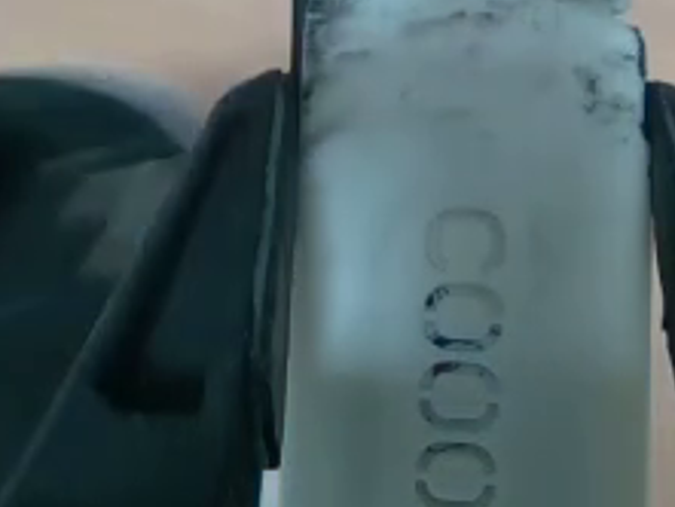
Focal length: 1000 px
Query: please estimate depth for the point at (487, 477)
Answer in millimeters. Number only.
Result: 121
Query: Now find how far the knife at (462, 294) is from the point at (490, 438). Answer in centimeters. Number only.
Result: 1.7
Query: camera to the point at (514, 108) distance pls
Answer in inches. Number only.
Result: 4.9
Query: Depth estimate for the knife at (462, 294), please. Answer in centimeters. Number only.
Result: 12.2
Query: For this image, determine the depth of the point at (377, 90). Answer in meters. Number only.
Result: 0.127
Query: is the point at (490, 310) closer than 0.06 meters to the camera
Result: nope
